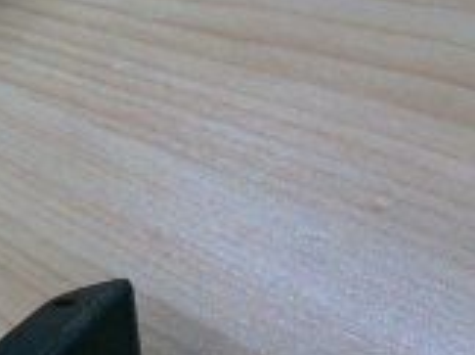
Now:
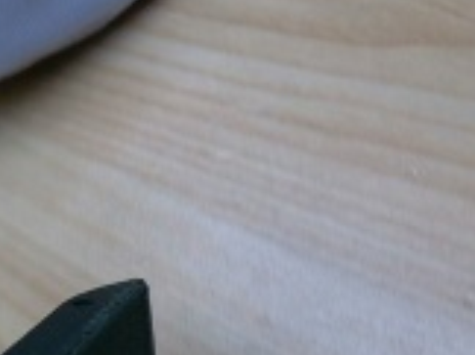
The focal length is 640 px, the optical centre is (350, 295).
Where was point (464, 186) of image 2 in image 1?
[380, 88]
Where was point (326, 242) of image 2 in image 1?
[226, 150]
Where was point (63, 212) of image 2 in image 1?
out of view
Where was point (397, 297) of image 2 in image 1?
[300, 205]
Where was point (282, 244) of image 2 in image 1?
[178, 154]
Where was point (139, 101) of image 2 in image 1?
[33, 13]
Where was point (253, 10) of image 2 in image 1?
out of view
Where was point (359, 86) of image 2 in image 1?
out of view
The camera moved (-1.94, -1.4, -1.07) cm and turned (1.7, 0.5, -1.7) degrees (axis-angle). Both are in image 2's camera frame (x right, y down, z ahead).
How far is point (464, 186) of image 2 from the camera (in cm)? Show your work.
Same point in image 1: (380, 88)
Lens distortion: small
Corrected for the turn = (380, 88) rotated by (-1.7, -0.5, 1.7) degrees = (380, 110)
Disparity in x = 380 - 464 = -84 px
Pixels from centre = 380 - 350 = 30 px
Depth = (focal length * move right - pixels from centre * move ahead) / disparity = (640 * (-1.94) - 30 * (-1.07)) / (-84) = (-1241.6 - (-32.1)) / (-84) = -1209.5 / (-84) = 14.4 cm
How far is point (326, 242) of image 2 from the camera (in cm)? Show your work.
Same point in image 1: (226, 150)
Lens distortion: small
Corrected for the turn = (226, 150) rotated by (-1.7, -0.5, 1.7) degrees = (225, 166)
Disparity in x = 225 - 326 = -101 px
Pixels from centre = 225 - 350 = -125 px
Depth = (focal length * move right - pixels from centre * move ahead) / disparity = (640 * (-1.94) - (-125) * (-1.07)) / (-101) = (-1241.6 - 133.75) / (-101) = -1375.35 / (-101) = 13.6 cm
